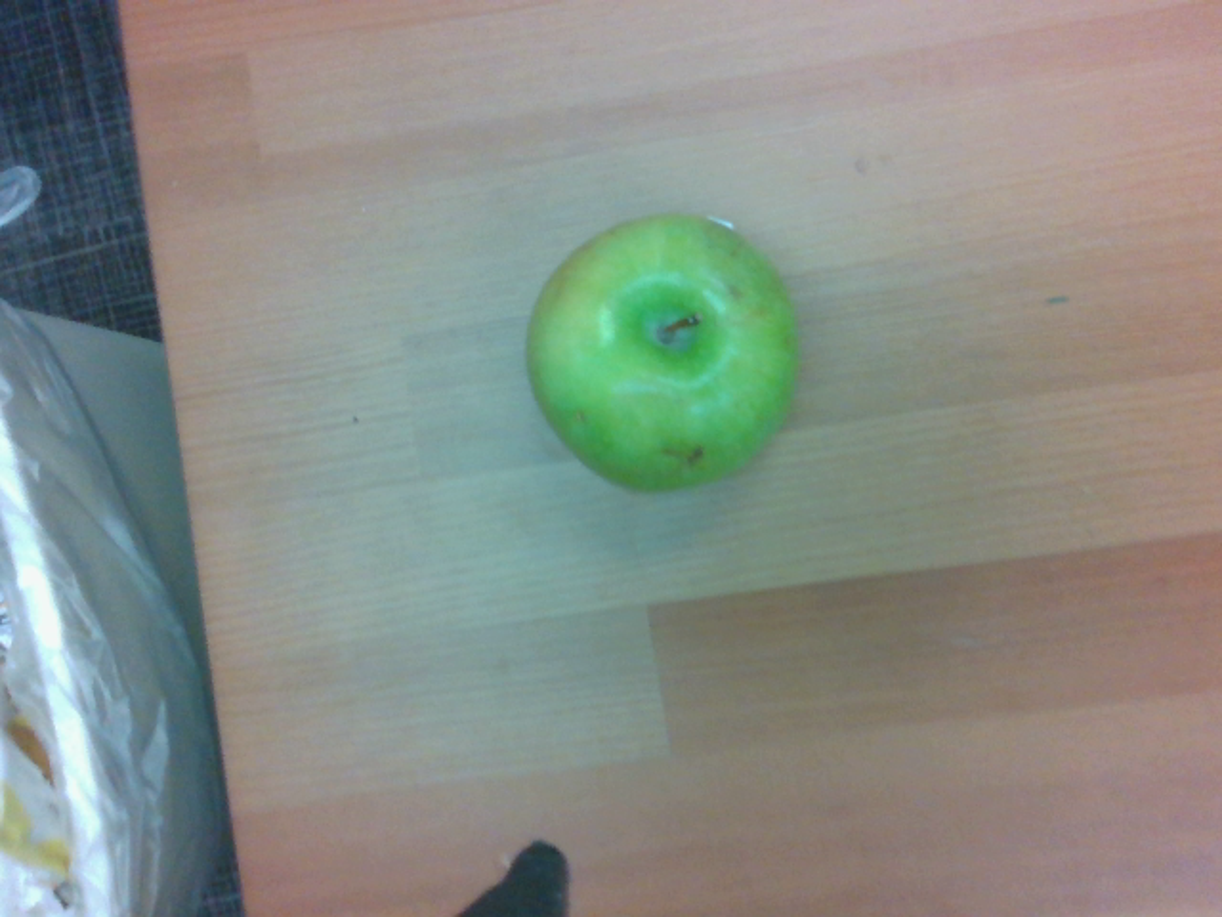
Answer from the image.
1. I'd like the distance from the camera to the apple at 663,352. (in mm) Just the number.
267
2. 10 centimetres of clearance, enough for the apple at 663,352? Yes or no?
Yes.
